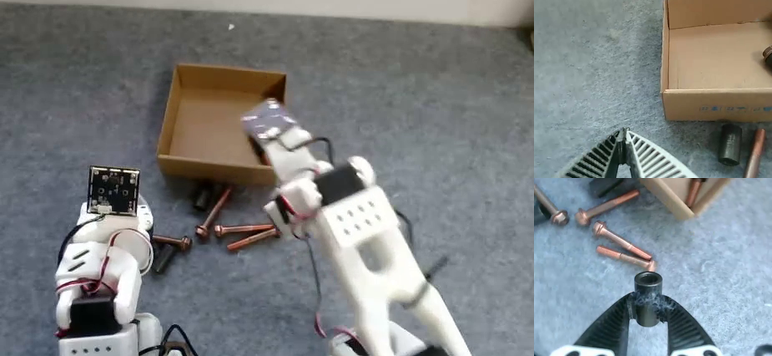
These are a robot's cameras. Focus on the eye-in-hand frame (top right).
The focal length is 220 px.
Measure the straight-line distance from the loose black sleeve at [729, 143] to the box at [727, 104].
about 34 mm
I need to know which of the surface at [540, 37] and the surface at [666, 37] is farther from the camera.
the surface at [540, 37]
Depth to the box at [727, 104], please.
about 199 mm
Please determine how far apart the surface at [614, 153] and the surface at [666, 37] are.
about 176 mm
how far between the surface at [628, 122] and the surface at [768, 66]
about 166 mm
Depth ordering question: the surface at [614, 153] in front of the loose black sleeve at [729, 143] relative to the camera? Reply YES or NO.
YES
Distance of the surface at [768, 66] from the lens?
about 257 mm
